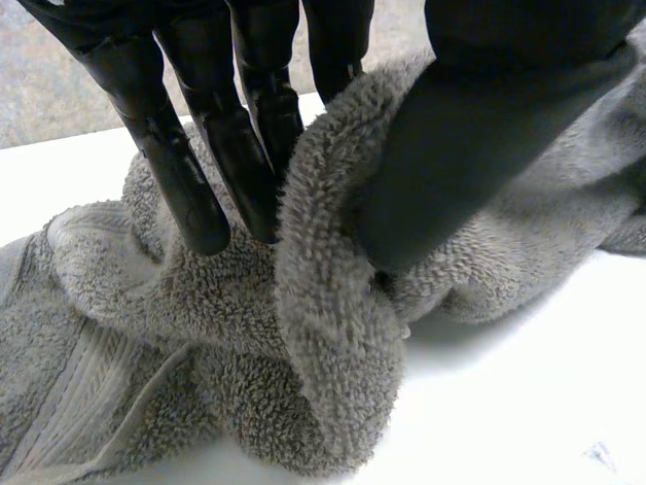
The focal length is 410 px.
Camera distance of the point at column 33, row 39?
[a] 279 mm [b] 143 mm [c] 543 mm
[c]
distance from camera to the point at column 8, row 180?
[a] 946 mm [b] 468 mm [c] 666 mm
[b]
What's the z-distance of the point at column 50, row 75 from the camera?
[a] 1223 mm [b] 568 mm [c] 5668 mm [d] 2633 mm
[b]
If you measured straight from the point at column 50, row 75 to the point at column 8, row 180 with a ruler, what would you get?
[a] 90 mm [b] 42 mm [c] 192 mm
[c]
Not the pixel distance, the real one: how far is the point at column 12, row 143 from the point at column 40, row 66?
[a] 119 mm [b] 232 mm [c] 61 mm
[a]
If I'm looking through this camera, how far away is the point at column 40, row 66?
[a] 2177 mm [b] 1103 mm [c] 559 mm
[c]
